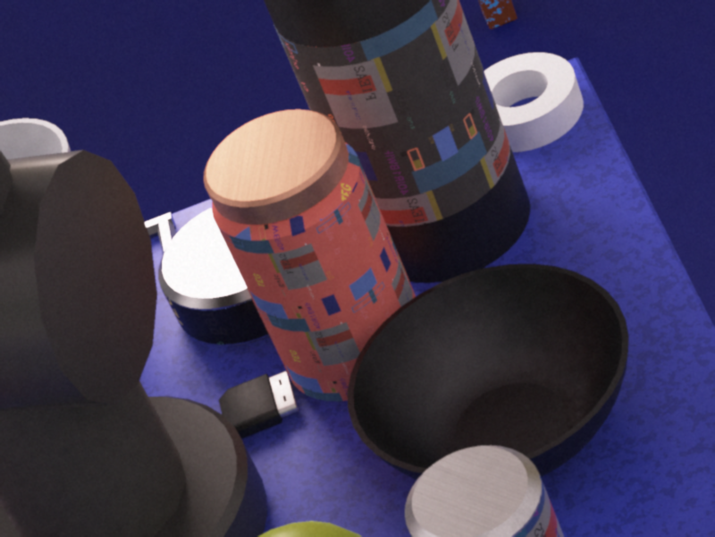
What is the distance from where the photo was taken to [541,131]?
1.152 meters

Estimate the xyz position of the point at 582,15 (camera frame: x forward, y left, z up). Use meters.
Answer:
(2.529, -0.265, 0.297)

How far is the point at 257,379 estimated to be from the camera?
1077 mm

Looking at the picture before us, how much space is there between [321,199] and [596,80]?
1486 mm

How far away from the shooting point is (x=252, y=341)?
3.639ft

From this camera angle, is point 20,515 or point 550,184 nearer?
point 20,515

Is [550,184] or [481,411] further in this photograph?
[550,184]

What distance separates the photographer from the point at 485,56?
2530 mm

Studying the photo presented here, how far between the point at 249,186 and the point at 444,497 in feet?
0.769

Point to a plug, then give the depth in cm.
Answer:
[258,404], 106.3 cm

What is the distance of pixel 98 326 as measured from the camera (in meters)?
0.898

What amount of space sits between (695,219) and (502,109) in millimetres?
1075

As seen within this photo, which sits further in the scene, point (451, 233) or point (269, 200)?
point (451, 233)

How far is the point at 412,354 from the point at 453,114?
11.9 centimetres

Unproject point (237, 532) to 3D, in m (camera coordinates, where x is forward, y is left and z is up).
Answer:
(0.981, 0.055, -0.121)

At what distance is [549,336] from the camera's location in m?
1.024

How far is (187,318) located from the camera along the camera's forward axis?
111.2 centimetres

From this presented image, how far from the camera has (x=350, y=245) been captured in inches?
39.29

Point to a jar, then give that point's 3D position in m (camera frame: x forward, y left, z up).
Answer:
[307,243], at (0.986, 0.023, 0.011)
